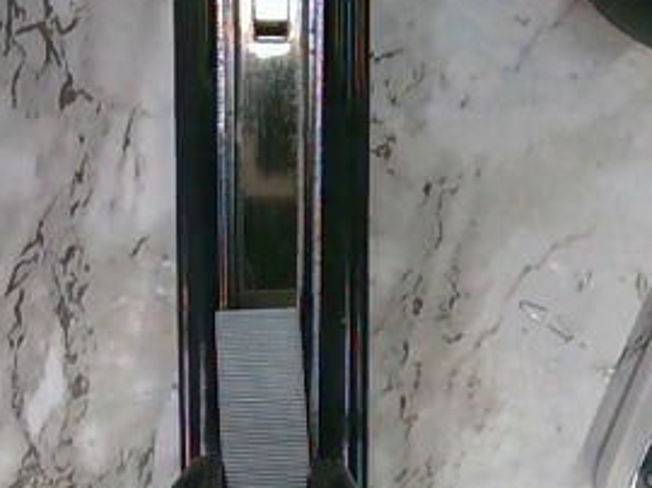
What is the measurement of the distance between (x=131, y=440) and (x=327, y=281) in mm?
59

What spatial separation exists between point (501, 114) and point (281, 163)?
1.91 inches

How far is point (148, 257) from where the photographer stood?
177mm

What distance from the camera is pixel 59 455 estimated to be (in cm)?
18.3

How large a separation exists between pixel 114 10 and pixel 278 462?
85 millimetres

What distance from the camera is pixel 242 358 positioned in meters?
0.141

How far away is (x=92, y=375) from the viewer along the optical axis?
0.180 meters

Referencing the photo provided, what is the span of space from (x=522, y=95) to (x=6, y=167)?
0.094 meters

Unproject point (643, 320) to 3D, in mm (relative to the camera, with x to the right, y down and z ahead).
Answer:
(61, 15, 183)

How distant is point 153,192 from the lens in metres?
0.175

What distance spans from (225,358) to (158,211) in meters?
0.044

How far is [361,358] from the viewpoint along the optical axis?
0.511 feet

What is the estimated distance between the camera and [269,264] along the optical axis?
0.149 metres

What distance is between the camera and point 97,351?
0.180 m

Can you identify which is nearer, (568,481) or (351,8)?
(351,8)

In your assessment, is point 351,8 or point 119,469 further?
point 119,469

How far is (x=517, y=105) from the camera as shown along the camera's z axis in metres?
0.175

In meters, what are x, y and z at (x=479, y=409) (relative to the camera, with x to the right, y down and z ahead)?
(0.030, 0.033, 0.185)

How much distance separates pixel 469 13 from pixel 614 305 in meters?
0.061

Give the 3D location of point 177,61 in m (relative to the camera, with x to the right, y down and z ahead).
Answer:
(-0.024, -0.028, 0.154)

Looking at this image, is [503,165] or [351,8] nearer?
[351,8]
